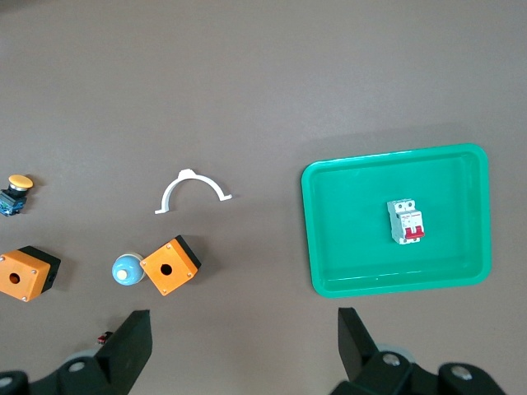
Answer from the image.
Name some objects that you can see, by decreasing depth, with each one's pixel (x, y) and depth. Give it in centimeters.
- green plastic tray: [352, 252]; 62.1 cm
- yellow push button switch: [18, 181]; 61.0 cm
- white curved plastic part: [188, 174]; 60.4 cm
- orange black box: [26, 272]; 59.3 cm
- white circuit breaker: [407, 225]; 54.2 cm

